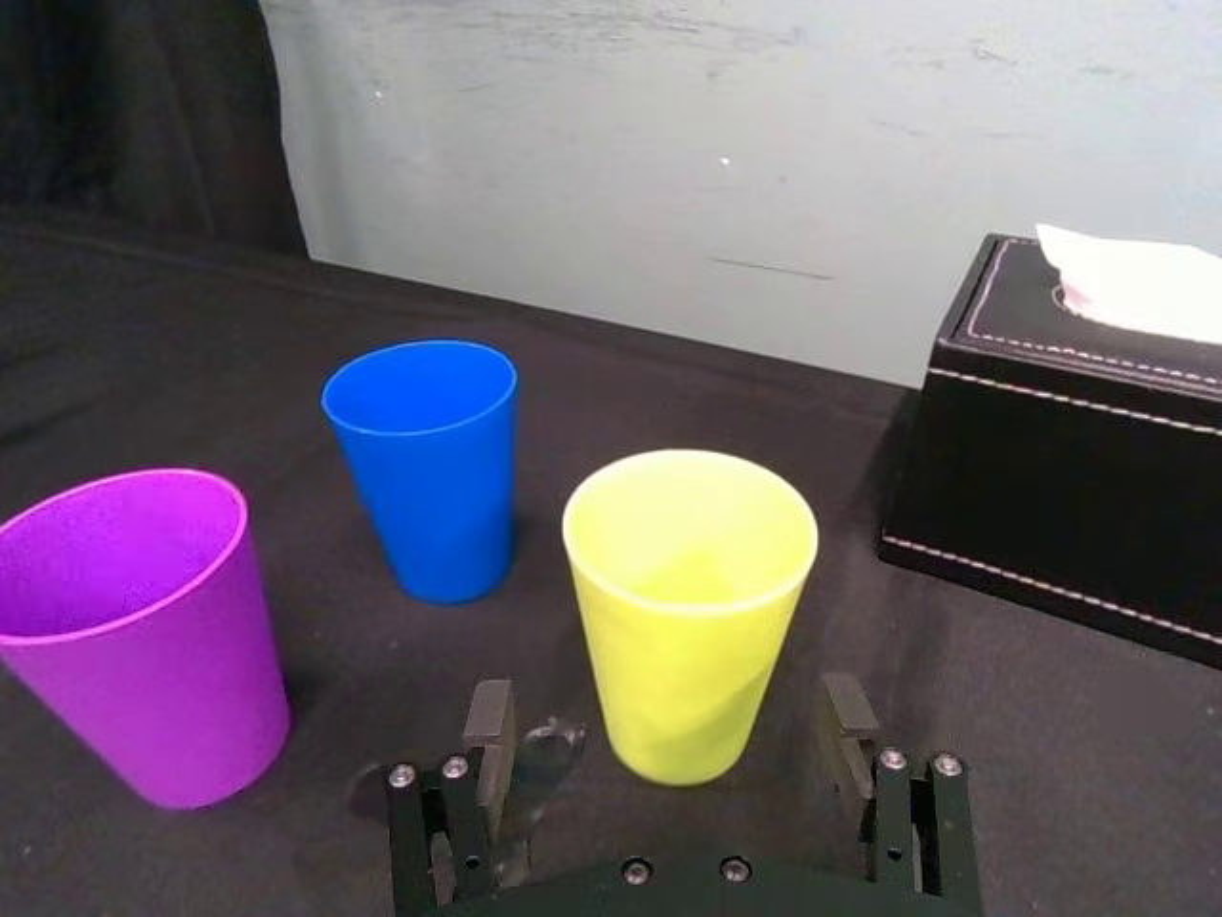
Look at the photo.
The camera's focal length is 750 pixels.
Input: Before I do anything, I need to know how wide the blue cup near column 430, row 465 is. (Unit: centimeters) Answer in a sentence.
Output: The estimated width of the blue cup near column 430, row 465 is 5.3 centimeters.
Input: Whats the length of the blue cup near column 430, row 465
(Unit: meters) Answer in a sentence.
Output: Measured along its longest side, the blue cup near column 430, row 465 is about 0.094 meters.
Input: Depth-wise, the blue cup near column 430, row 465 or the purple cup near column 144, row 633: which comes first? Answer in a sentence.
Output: Comparing how far the blue cup near column 430, row 465 and the purple cup near column 144, row 633 are from the camera, the nearer is the purple cup.
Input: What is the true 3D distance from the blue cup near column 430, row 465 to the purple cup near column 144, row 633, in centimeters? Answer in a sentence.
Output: In the real scene, the blue cup near column 430, row 465 and the purple cup near column 144, row 633 are separated by 9.0 centimeters, point to point.
